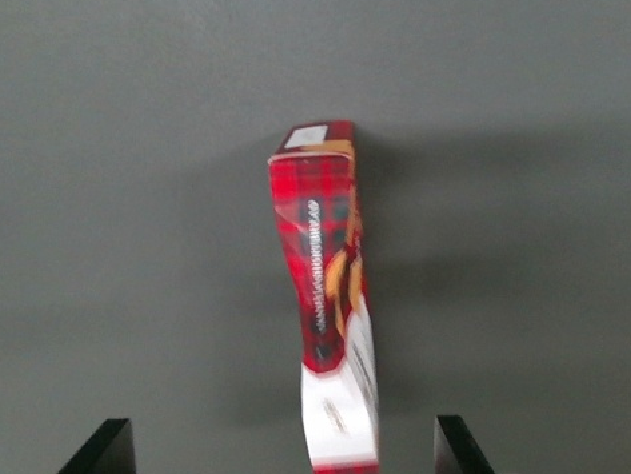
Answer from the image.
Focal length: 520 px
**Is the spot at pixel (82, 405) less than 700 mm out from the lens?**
Yes

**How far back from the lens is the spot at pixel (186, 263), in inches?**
It's roughly 14.7 in from the lens.

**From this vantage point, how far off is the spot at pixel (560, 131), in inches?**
Roughly 13.1 in from the viewpoint.

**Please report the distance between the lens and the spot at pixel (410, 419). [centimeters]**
Approximately 40.5 cm.

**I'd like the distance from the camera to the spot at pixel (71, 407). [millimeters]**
The spot at pixel (71, 407) sits about 416 mm away.

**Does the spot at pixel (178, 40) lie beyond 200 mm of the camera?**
Yes

